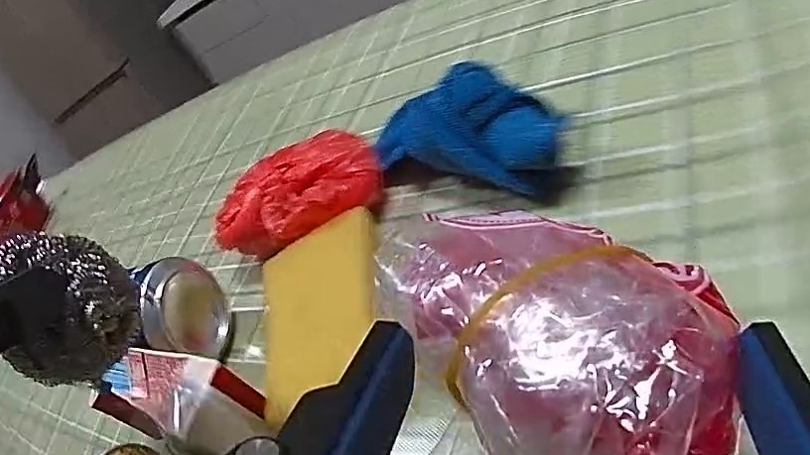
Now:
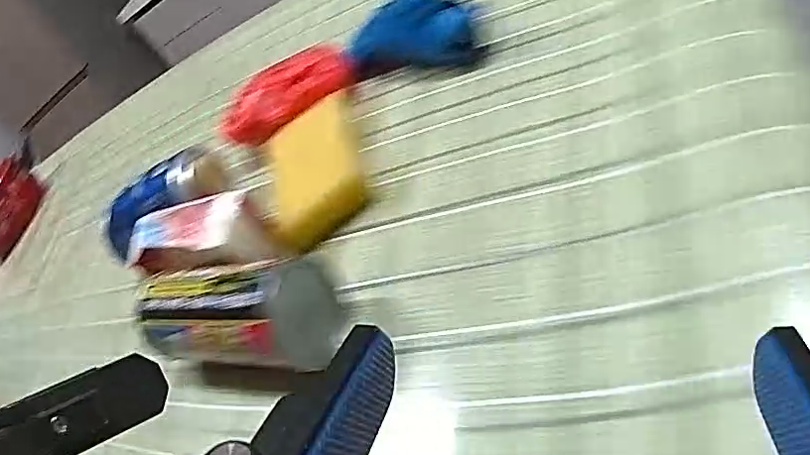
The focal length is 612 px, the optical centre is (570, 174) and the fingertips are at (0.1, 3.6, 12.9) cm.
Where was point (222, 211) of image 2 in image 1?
[191, 385]
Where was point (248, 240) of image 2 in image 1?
[220, 427]
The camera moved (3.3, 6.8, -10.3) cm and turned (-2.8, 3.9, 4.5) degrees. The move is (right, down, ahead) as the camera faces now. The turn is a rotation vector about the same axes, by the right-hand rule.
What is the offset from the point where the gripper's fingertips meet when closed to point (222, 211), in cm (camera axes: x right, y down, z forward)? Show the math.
In image 1: (191, 385)
Lens distortion: too large to triangulate
Estimated depth ≈ 30.1 cm
Right of the camera ≈ -19.4 cm
Down from the camera ≈ 2.0 cm
From the fingertips = (right, down, depth) - fingertips = (-19.4, 2.0, 30.1) - (0.1, 3.6, 12.9) = (-19.5, -1.6, 17.2) cm
Is that point where the fingertips would close? no
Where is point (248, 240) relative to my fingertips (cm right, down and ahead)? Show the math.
In image 1: (220, 427)
Lens distortion: too large to triangulate
Estimated depth ≈ 30.1 cm
Right of the camera ≈ -17.6 cm
Down from the camera ≈ 3.6 cm
From the fingertips = (right, down, depth) - fingertips = (-17.6, 3.6, 30.1) - (0.1, 3.6, 12.9) = (-17.7, 0.0, 17.2) cm
Is that point where the fingertips would close? no
